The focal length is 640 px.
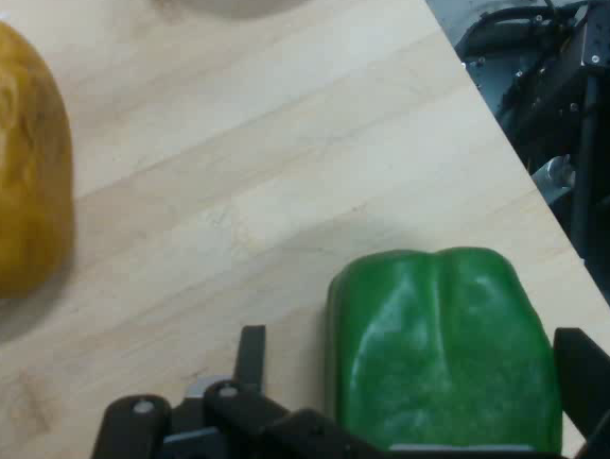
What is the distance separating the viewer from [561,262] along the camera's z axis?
239 mm

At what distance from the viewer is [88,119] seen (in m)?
0.244

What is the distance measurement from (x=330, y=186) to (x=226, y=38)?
0.072m

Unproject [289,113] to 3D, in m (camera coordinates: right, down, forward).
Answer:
(-0.006, -0.045, 0.247)

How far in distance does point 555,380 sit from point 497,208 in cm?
8.8

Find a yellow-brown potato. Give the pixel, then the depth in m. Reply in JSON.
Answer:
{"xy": [7, 156], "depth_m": 0.194}

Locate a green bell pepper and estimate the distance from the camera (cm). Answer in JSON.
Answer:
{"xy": [442, 347], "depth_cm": 17.0}

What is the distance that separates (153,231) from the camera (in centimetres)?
23.6

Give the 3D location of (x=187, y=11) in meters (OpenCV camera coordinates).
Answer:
(-0.046, -0.086, 0.255)

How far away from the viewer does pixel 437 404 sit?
6.48 inches

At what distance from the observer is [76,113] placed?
0.244 m

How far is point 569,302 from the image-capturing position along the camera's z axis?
0.236m

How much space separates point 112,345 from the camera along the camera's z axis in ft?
0.746

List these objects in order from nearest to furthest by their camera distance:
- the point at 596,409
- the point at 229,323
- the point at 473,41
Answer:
the point at 596,409 < the point at 229,323 < the point at 473,41

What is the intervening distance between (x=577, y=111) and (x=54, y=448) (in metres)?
0.531

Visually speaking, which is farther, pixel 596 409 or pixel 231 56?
pixel 231 56

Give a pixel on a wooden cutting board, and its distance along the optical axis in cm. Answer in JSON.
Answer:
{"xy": [246, 156], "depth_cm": 24.3}

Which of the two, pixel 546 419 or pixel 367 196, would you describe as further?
pixel 367 196

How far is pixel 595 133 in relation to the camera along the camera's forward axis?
559mm

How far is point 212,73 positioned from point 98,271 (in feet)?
0.284
